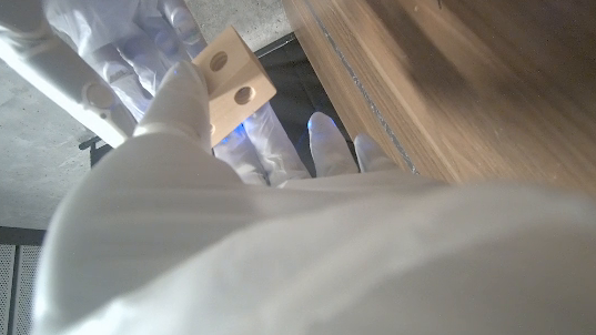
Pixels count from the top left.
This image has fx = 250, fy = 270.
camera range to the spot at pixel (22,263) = 116 centimeters
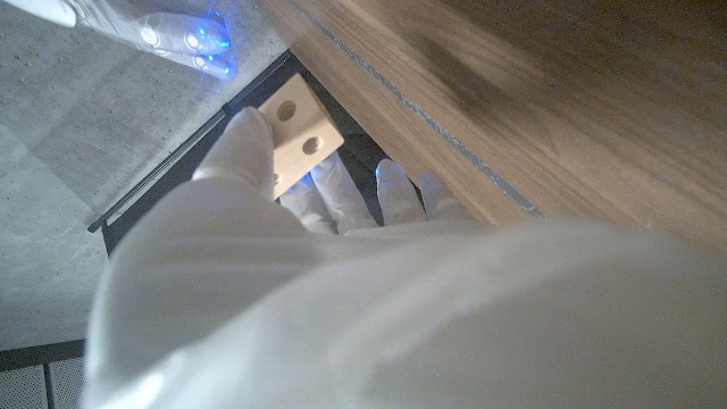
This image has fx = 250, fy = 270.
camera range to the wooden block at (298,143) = 12 centimeters
